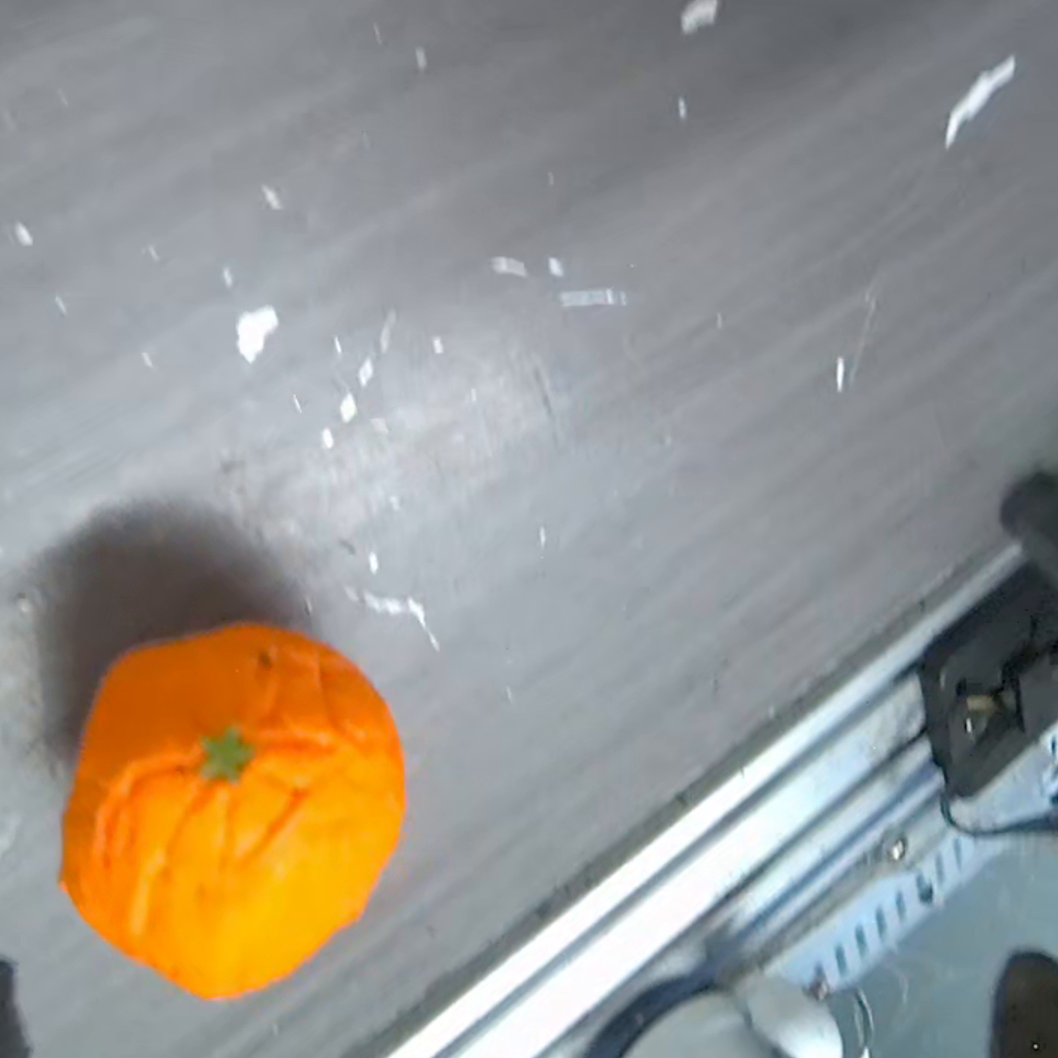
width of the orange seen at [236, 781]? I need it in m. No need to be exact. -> It measures about 0.06 metres.
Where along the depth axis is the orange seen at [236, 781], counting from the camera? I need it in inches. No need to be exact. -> Somewhere near 7 inches.
